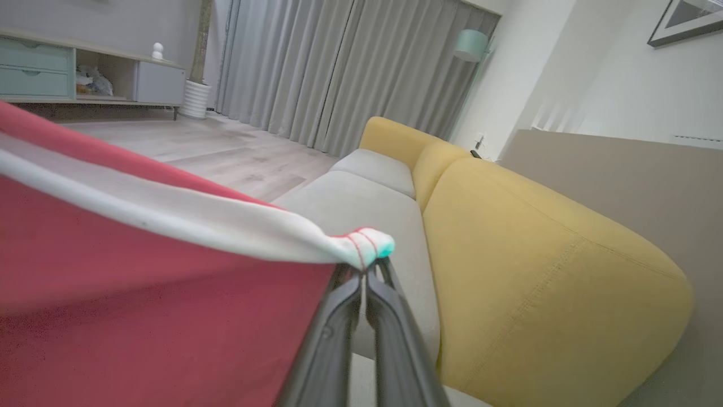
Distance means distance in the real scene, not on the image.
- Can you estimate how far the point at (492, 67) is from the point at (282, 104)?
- That's roughly 2.37 metres.
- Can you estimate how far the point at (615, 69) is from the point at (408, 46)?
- That's roughly 2.35 metres.
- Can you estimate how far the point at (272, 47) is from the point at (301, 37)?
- That's roughly 0.38 metres.
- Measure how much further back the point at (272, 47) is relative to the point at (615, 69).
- 2.00 metres.
